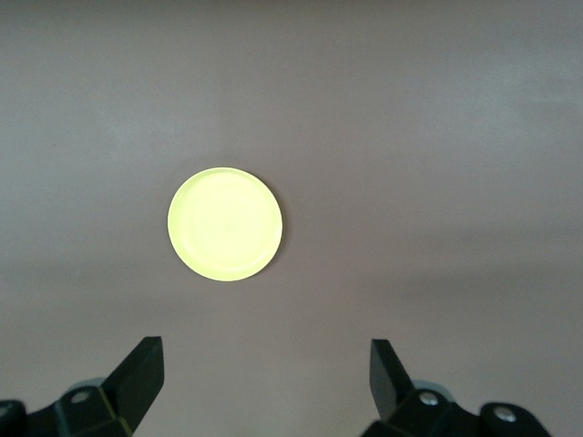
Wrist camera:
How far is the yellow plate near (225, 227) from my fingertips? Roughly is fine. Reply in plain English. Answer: I estimate 17in.
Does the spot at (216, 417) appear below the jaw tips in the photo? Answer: Yes.
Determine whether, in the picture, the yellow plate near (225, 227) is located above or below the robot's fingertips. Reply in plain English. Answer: The yellow plate near (225, 227) appears above the robot's fingertips in the picture.
